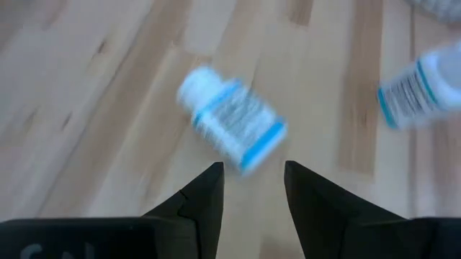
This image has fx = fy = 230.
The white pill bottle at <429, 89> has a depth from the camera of 19.0 centimetres.
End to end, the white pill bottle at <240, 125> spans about 8.5 centimetres.
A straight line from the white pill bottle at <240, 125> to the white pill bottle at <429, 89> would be 16.0 centimetres long.
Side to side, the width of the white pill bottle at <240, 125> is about 5.1 centimetres.
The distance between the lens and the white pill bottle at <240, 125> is 17.1 centimetres.
